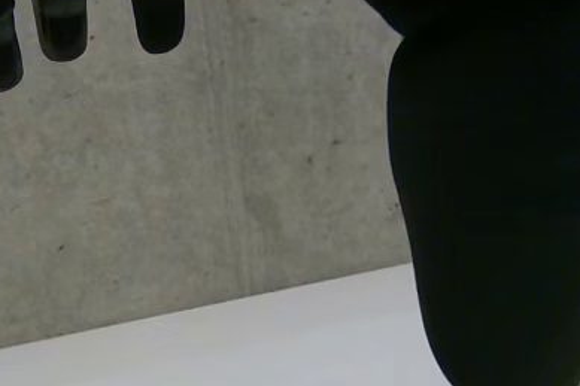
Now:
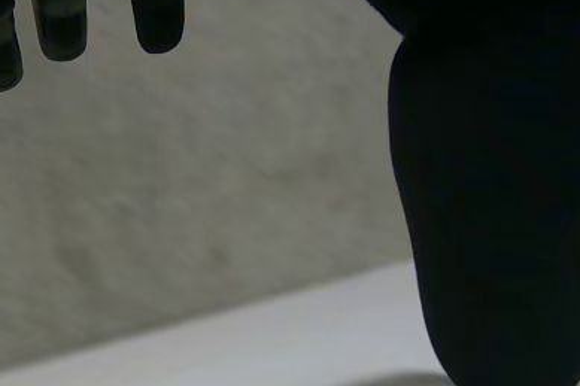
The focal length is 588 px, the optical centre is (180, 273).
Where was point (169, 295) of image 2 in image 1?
[345, 246]
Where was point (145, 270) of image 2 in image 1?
[324, 220]
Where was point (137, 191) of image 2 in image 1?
[322, 142]
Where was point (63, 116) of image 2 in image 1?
[257, 68]
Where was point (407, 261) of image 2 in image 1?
out of view
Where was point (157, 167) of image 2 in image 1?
[343, 119]
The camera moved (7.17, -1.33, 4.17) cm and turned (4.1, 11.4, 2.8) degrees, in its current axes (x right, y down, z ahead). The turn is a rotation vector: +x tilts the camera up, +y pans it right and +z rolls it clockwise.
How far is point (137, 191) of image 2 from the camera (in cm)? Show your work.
Match in image 1: (322, 142)
Lens distortion: small
With the camera's turn undone = (322, 142) rotated by (-4.1, -11.4, -2.8) degrees = (196, 185)
Shift in x = 196 - 137 = 59 px
Pixels from centre = 196 - 180 = 16 px
Depth = (focal length * move right - pixels from centre * move ahead) / shift = (588 * 7.17 - 16 * 4.17) / 59 = (4215.96 - 66.72) / 59 = 4149.24 / 59 = 70.3 cm
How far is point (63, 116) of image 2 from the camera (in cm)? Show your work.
Match in image 1: (257, 68)
Lens distortion: small
With the camera's turn undone = (257, 68) rotated by (-4.1, -11.4, -2.8) degrees = (130, 114)
Shift in x = 130 - 63 = 67 px
Pixels from centre = 130 - 180 = -50 px
Depth = (focal length * move right - pixels from centre * move ahead) / shift = (588 * 7.17 - (-50) * 4.17) / 67 = (4215.96 - (-208.5)) / 67 = 4424.46 / 67 = 66.0 cm
